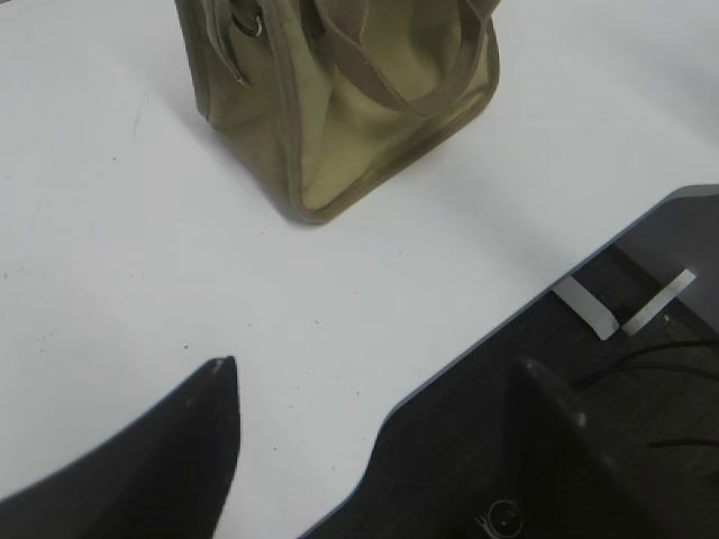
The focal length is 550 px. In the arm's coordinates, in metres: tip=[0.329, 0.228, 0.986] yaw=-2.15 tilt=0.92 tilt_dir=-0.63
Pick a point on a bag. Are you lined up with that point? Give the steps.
Bag: pixel (328, 92)
Going straight down, the gripper lands at: (340, 528)
Offset right in the image ≈ -0.018 m
Offset up in the image ≈ 0.254 m
Image right, in the arm's axes = (cos(yaw), sin(yaw)) = (cos(-2.15), sin(-2.15)) = (-0.547, -0.837)
Image up, in the arm's axes = (-sin(yaw), cos(yaw)) = (0.837, -0.547)
Move = offset right · image right + offset up · image up = -0.018 · (-0.547, -0.837) + 0.254 · (0.837, -0.547) = (0.222, -0.124) m
Goal = tip + move = (0.329, 0.228) + (0.222, -0.124) = (0.551, 0.104) m
Distance to move = √(0.222² + (-0.124)²) = 0.254 m
Lined up (within 0.02 m)? 0.254 ≥ 0.02, so no
